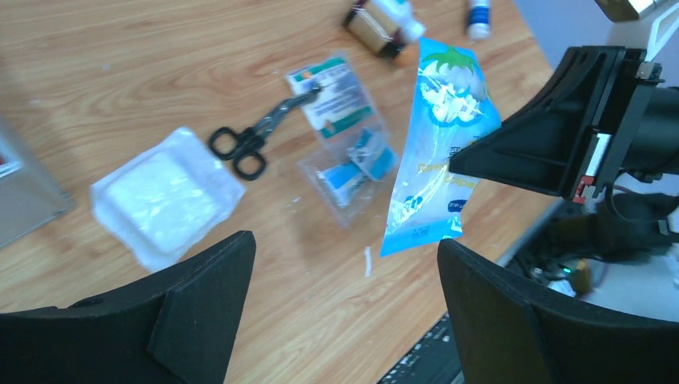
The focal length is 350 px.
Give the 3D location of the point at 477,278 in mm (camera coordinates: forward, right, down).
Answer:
(101, 39, 24)

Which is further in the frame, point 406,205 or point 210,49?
point 210,49

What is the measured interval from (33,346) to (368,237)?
36.0 centimetres

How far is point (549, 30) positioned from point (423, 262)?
57.4 centimetres

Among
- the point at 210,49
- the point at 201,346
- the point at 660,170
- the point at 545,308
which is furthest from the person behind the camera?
the point at 210,49

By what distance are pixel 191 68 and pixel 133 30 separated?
6.3 cm

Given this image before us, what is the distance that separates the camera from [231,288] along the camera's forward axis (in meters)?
0.121

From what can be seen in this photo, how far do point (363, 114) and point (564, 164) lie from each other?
0.247m

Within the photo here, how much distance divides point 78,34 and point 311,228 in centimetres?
28.7

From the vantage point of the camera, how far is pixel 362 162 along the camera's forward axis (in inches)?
15.80

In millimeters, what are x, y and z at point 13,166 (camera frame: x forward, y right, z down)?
(182, -177, -15)

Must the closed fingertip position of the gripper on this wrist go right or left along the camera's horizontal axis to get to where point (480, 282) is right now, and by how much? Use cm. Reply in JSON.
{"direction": "right", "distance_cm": 3.9}

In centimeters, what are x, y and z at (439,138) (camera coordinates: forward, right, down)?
(26.3, 7.1, -4.3)

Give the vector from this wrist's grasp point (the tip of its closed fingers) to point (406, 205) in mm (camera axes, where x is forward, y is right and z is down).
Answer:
(130, 50, -11)

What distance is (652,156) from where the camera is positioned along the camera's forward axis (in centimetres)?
22.3

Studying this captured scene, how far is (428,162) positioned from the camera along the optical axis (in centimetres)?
27.1

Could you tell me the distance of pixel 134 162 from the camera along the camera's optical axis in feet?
1.017

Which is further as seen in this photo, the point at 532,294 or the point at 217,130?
the point at 217,130

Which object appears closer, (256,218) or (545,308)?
(545,308)

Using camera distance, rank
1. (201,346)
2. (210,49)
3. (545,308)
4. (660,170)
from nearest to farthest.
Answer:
(545,308) < (201,346) < (660,170) < (210,49)

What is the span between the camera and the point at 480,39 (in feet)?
1.878

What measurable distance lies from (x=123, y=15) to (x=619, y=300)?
2.650 feet

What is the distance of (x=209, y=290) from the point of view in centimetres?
10.2

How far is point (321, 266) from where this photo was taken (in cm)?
36.8

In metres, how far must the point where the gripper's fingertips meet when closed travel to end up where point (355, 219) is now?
0.250

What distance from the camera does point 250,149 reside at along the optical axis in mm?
358

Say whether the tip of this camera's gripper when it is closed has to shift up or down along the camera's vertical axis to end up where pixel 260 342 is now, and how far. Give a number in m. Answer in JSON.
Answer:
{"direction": "down", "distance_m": 0.120}
